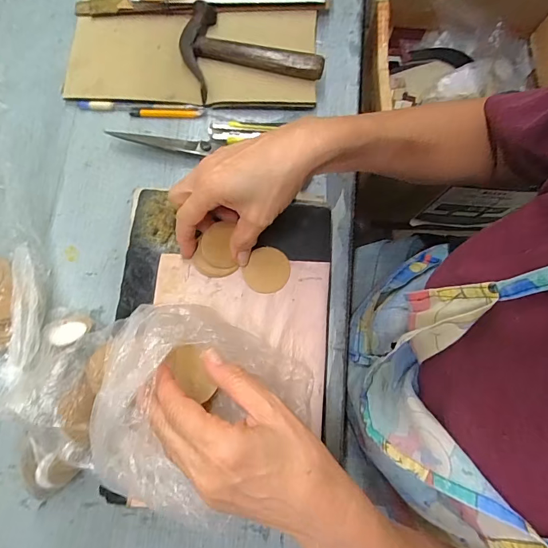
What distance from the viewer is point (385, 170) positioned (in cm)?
36.2

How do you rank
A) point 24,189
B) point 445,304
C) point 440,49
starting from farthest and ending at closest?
1. point 440,49
2. point 24,189
3. point 445,304

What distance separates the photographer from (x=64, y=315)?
14.90 inches

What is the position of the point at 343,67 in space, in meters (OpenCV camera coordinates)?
(0.087, -0.259, 0.486)

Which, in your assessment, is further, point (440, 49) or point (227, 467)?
point (440, 49)

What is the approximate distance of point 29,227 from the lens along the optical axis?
16.32 inches

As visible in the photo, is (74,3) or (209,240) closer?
(209,240)

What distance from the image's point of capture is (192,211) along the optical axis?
0.328 m

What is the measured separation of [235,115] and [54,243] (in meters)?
0.255

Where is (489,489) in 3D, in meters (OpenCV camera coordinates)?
(0.136, 0.136, 0.249)

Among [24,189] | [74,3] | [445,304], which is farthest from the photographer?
[74,3]

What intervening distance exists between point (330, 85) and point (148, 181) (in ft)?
0.819

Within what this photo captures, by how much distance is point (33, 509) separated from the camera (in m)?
0.361

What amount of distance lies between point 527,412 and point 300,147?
234mm

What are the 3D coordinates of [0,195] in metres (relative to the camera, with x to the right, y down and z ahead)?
(-0.301, -0.086, 0.420)

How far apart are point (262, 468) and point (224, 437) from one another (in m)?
0.030

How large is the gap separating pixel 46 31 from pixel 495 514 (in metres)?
0.666

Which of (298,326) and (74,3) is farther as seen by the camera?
(74,3)

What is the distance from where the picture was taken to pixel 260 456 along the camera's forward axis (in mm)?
237

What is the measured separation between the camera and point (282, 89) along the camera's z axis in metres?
0.459

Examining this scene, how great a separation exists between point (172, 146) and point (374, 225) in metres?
0.386

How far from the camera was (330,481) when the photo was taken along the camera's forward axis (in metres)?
0.245

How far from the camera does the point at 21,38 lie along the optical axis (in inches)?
18.93
